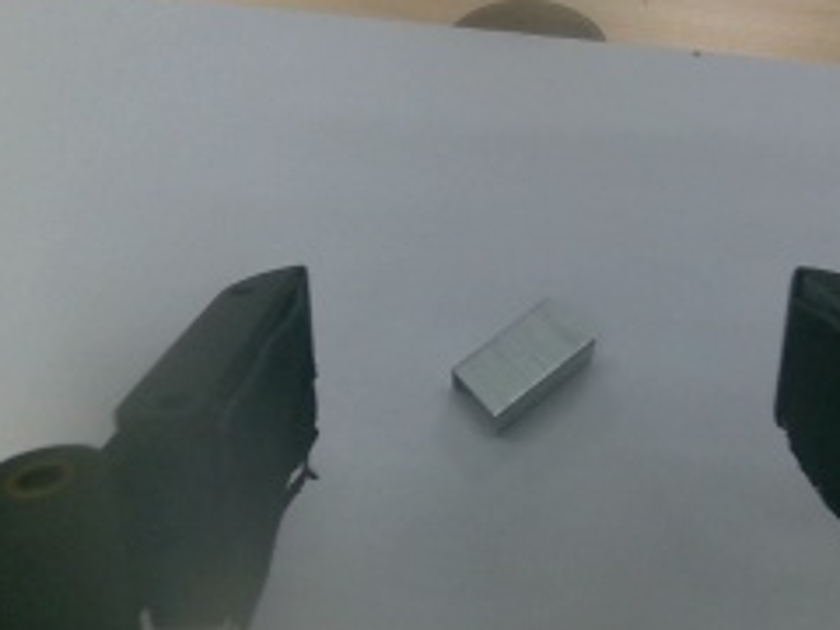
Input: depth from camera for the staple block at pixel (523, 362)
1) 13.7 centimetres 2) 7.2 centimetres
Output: 1) 13.7 centimetres
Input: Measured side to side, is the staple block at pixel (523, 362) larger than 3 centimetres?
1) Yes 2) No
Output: 2) No
